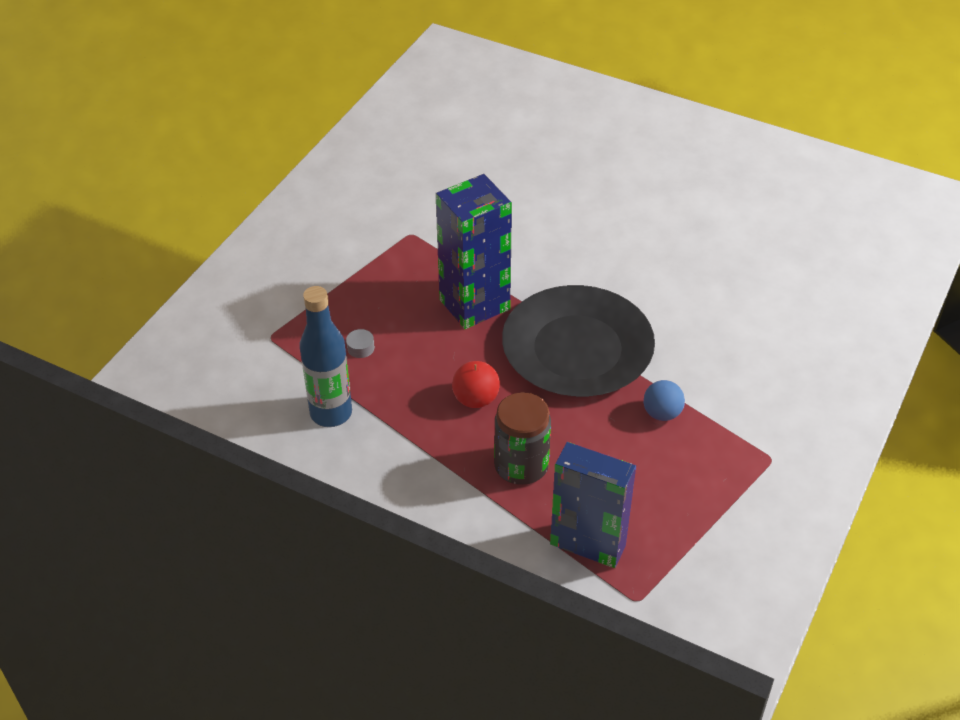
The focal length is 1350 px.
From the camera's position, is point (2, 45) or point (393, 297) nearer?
point (393, 297)

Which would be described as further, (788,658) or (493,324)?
(493,324)

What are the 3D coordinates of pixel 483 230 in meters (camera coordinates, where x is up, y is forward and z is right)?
(0.180, 1.869, 0.005)

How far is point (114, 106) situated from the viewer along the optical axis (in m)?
3.572

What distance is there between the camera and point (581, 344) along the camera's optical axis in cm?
196.6

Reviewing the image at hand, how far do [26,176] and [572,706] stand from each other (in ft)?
8.543

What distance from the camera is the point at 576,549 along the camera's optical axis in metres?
1.716

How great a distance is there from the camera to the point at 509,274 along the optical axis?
1964mm

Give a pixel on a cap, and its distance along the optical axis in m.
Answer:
[360,343], 1.949 m

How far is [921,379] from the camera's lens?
9.547 feet

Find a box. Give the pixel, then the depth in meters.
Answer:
(591,504), 1.635 meters

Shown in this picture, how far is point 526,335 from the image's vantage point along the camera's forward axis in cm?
197.2

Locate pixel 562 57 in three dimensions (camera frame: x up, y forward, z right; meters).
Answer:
(0.833, 3.710, 0.227)

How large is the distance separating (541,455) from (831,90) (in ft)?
7.223

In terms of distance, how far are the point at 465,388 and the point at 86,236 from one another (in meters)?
1.694

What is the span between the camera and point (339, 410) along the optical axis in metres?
1.852

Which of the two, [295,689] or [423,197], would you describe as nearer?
[295,689]

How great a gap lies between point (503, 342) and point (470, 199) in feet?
0.714

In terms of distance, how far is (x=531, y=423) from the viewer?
172.4 cm
